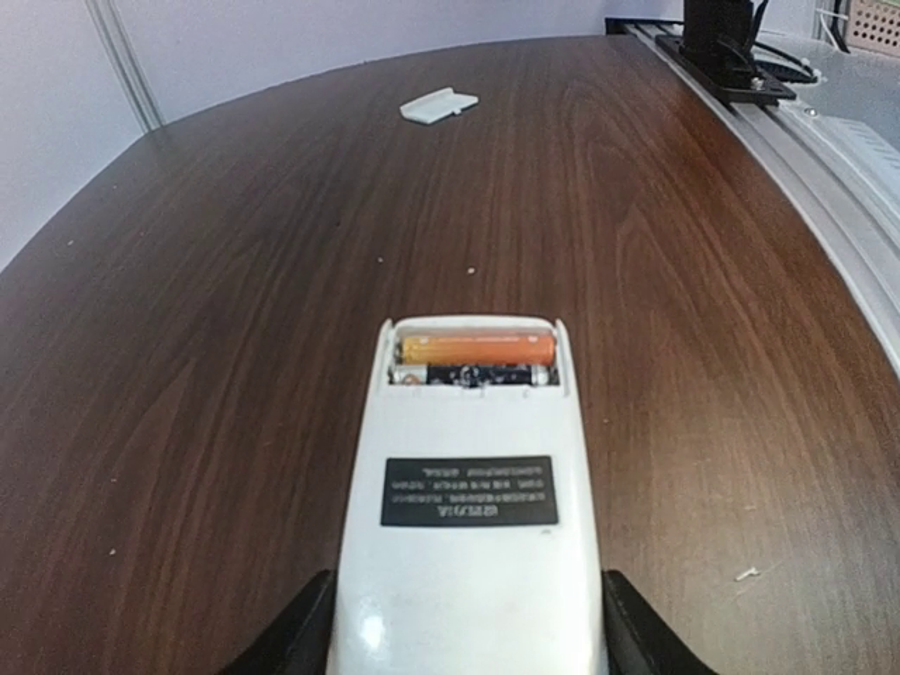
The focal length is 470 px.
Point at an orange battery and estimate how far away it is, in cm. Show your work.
Position in the image: (447, 348)
Edge pixels: (402, 347), (554, 349)
Span in pixels = √((554 - 402)² + (349 - 347)²) = 152 px
Real span ≈ 4.2 cm
Depth = focal length × real span / span in pixels = 470 × 4.2 / 152 = 13.0 cm
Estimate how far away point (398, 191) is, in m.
0.239
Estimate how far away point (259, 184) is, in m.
0.288
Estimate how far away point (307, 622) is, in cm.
7.0
